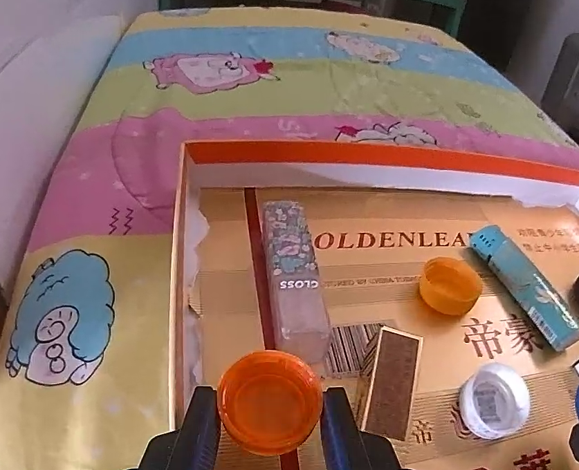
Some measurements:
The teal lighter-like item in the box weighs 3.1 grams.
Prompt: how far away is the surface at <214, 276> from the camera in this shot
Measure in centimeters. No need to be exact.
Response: 19 centimetres

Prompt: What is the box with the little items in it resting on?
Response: It is resting on a colourful striped cloth.

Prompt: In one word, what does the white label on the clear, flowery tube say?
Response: Gloss

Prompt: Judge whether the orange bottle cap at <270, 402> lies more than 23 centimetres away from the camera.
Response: Nope

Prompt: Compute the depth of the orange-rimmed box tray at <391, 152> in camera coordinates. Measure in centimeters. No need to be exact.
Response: 24 centimetres

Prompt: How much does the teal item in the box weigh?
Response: It weighs 3.1 grams.

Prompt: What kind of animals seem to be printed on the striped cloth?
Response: Cartoon sheep

